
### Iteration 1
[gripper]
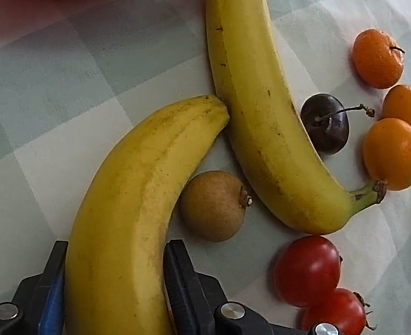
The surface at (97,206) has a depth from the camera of 10.2 cm.
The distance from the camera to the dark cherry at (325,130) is 15.4 cm.
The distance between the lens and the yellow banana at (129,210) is 10.1 cm.

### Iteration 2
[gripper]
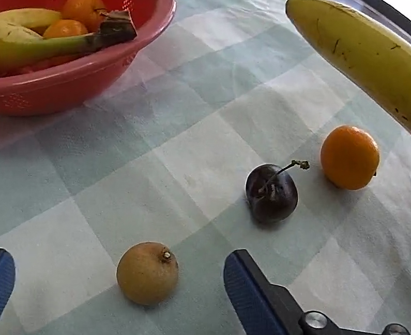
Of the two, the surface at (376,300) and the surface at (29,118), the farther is the surface at (29,118).
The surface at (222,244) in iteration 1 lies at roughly 14.6 cm from the camera.
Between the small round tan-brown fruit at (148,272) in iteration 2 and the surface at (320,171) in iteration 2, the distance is 13.4 cm.
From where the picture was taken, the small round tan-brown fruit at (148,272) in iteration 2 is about 12.8 cm away.
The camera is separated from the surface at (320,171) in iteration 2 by 20.6 cm.
